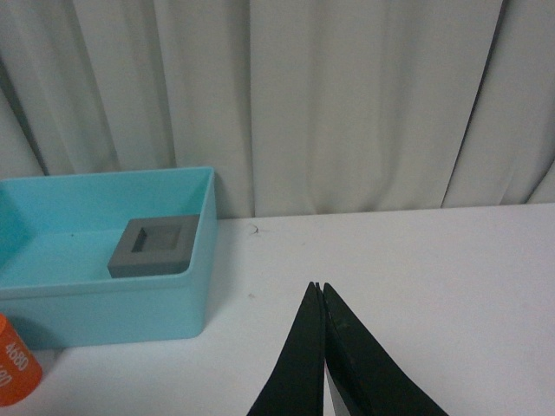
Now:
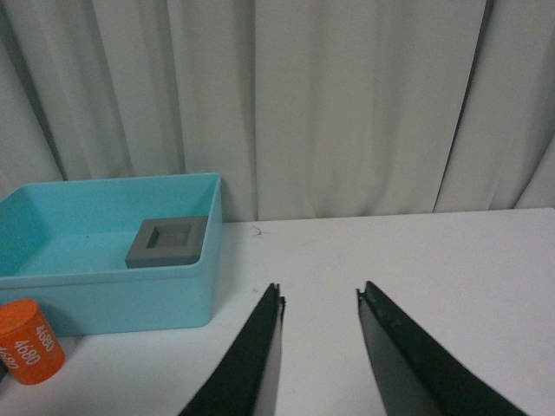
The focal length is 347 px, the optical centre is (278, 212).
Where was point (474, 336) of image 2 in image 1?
[490, 348]
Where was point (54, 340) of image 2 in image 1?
[28, 356]
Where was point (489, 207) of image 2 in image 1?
[501, 202]
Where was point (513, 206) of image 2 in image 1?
[527, 201]
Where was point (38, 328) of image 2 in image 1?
[8, 347]
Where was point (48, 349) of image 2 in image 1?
[21, 368]
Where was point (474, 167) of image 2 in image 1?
[487, 160]
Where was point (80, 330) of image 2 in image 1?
[60, 343]
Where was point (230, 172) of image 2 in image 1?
[224, 165]
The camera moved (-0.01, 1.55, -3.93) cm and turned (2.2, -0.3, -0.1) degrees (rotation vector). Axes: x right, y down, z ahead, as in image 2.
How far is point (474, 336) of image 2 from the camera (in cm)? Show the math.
Same point in image 1: (490, 348)
Lens distortion: small
Corrected for the turn = (490, 348) rotated by (-2.2, 0.3, 0.1) degrees = (496, 364)
Shift in y = 364 - 336 = 28 px
Pixels from centre = 364 - 212 = 152 px
Depth = (focal length * move down - pixels from centre * move ahead) / shift = (347 * 1.55 - 152 * (-3.93)) / 28 = (537.85 - (-597.36)) / 28 = 1135.21 / 28 = 40.5 cm
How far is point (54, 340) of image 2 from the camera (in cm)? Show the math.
Same point in image 1: (28, 356)
Lens distortion: small
Corrected for the turn = (28, 356) rotated by (-2.2, 0.3, 0.1) degrees = (26, 371)
Shift in y = 371 - 340 = 31 px
Pixels from centre = 371 - 212 = 159 px
Depth = (focal length * move down - pixels from centre * move ahead) / shift = (347 * 1.55 - 159 * (-3.93)) / 31 = (537.85 - (-624.87)) / 31 = 1162.72 / 31 = 37.5 cm
